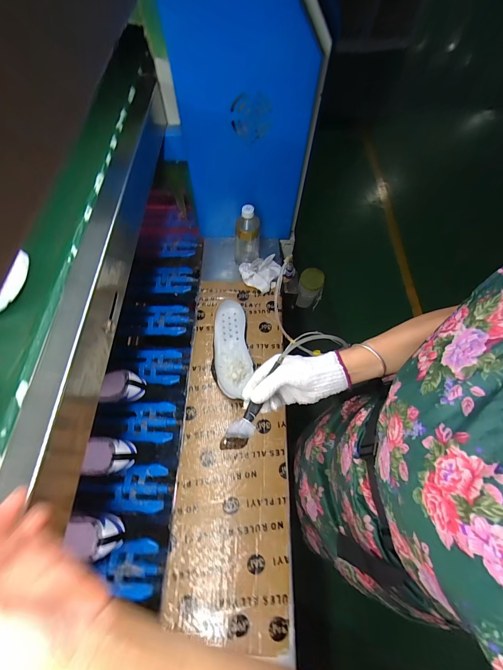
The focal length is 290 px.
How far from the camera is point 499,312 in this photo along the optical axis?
222 mm

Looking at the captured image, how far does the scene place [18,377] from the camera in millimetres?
308

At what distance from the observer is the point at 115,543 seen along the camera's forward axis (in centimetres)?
52.1

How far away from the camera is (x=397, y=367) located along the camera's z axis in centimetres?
43.1

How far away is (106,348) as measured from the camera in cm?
39.3

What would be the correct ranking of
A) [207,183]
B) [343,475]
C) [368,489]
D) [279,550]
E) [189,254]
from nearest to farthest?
[368,489] < [343,475] < [279,550] < [207,183] < [189,254]

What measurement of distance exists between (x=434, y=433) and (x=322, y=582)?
125.2 centimetres

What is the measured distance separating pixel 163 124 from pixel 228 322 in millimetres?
449

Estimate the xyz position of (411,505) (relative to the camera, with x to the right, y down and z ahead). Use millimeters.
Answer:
(129, 138, 233)

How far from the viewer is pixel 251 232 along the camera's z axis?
0.72 m

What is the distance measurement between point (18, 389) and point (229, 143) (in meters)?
0.63

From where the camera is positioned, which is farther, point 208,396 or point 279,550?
point 208,396

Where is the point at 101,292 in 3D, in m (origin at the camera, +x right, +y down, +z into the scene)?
(-0.390, -0.110, 0.755)

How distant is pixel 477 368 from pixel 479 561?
0.415ft

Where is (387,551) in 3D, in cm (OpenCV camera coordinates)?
(16.4, 26.2, 35.0)

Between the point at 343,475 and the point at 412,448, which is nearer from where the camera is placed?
the point at 412,448

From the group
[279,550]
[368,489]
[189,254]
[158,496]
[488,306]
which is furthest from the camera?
[189,254]

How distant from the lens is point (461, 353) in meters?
0.24

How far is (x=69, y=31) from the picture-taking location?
0.30 meters

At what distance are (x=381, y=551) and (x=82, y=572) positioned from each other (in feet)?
1.07

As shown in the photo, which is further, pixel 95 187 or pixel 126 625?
pixel 95 187

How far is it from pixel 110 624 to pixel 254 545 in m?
0.43

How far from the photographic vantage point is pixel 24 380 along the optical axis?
0.31 metres
